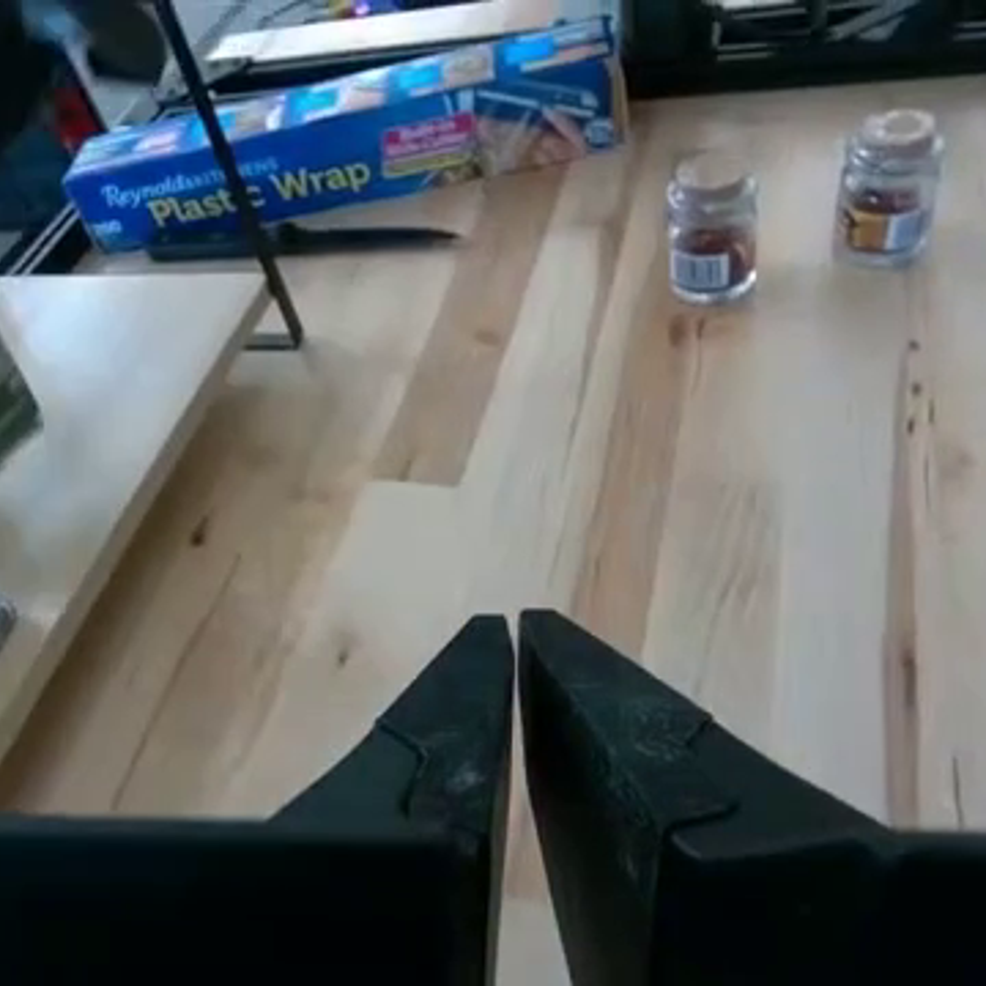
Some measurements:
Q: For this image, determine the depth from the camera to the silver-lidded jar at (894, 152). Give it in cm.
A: Close to 37.6 centimetres.
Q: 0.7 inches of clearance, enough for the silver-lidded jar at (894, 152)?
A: No
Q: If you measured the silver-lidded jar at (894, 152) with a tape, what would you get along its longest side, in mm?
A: Estimated 64 millimetres.
